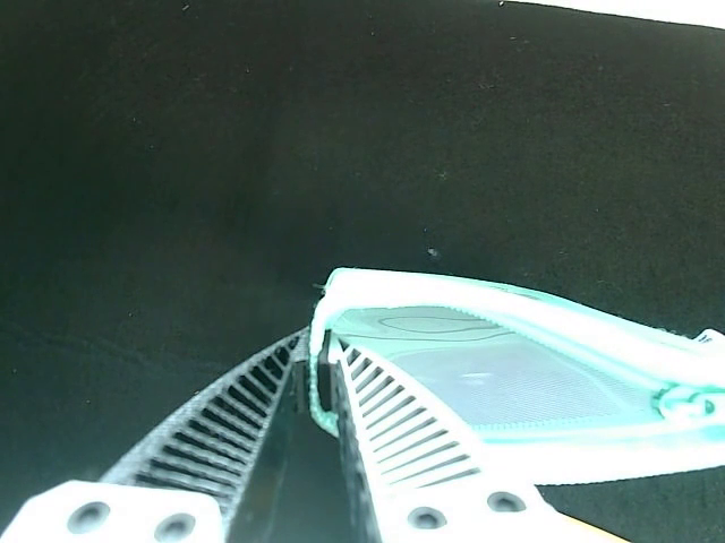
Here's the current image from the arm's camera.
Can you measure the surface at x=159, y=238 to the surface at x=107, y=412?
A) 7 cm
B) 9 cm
B)
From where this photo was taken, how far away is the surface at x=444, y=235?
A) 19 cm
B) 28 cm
B)
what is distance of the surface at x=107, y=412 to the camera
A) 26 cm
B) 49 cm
A)
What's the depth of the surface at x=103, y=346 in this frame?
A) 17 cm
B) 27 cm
B)
